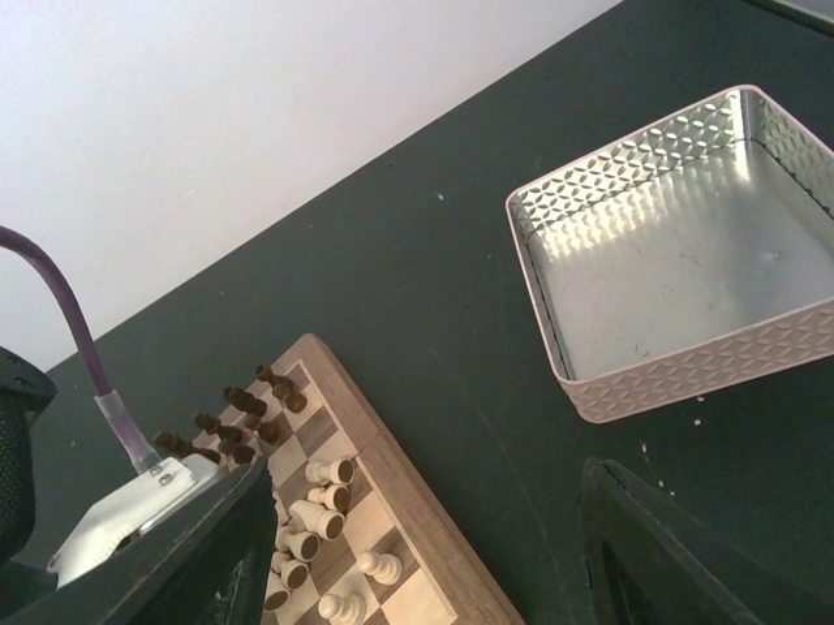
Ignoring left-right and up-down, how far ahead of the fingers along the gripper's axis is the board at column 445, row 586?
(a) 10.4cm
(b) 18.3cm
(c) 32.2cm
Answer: (a) 10.4cm
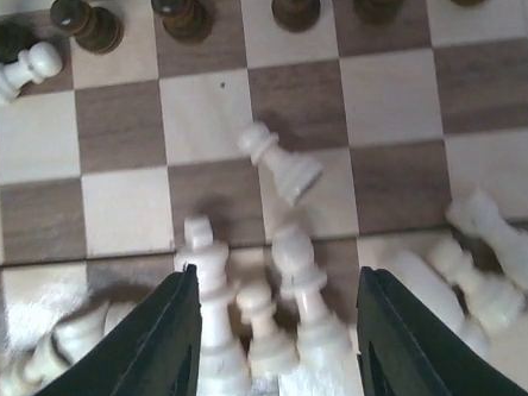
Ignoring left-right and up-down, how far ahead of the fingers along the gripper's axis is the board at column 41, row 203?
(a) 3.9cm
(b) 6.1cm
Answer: (b) 6.1cm
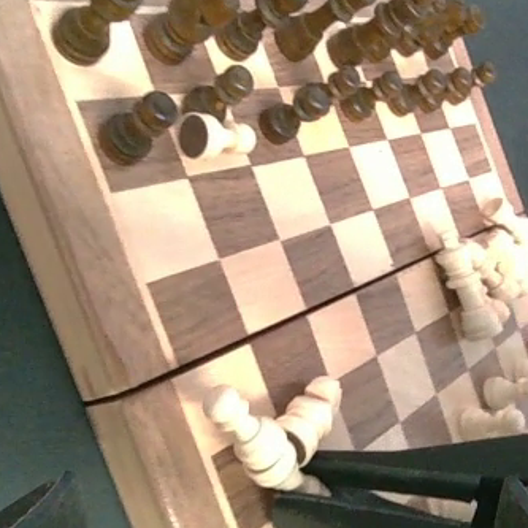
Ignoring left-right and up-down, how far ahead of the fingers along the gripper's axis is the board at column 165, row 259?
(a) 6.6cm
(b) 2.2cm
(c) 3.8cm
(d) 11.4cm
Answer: (d) 11.4cm
